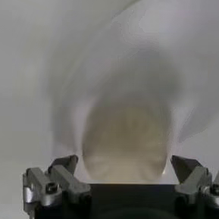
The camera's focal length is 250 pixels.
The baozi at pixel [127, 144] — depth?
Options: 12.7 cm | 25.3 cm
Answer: 25.3 cm
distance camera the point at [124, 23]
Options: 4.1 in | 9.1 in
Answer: 9.1 in
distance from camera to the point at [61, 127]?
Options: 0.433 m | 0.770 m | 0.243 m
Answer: 0.243 m
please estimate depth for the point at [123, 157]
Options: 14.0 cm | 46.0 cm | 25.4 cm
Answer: 25.4 cm
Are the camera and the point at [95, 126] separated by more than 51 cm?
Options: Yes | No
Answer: No
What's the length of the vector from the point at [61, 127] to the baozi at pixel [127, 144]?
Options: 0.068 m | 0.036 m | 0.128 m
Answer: 0.068 m
